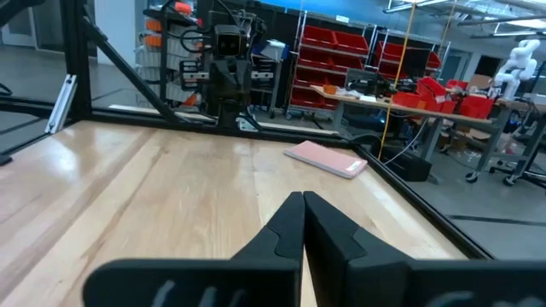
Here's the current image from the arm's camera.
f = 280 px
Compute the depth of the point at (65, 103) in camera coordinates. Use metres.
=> About 0.606 metres
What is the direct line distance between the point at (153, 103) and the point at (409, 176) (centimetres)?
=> About 281.2 centimetres
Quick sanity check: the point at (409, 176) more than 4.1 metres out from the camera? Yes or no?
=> No
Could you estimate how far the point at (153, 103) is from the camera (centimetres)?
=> About 68.0 centimetres
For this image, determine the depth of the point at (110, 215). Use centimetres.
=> About 35.5 centimetres
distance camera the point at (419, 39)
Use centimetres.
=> About 451.8 centimetres
